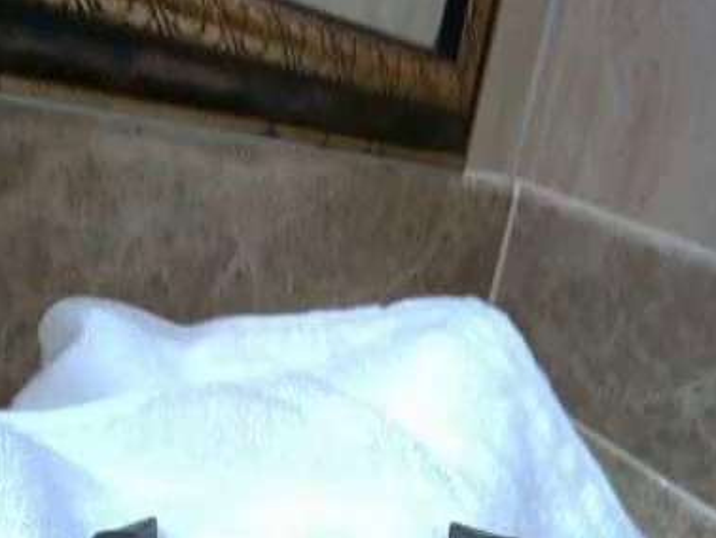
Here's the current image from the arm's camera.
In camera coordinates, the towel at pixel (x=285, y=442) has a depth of 0.20 metres.
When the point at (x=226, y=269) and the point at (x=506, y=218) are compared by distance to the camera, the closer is the point at (x=226, y=269).
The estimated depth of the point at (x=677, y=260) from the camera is 0.44 metres.
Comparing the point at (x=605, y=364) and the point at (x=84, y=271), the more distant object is the point at (x=605, y=364).
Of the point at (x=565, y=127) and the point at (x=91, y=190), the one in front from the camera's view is the point at (x=91, y=190).
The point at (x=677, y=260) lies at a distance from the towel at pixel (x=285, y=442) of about 0.34 metres.
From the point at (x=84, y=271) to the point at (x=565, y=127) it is 0.37 metres.
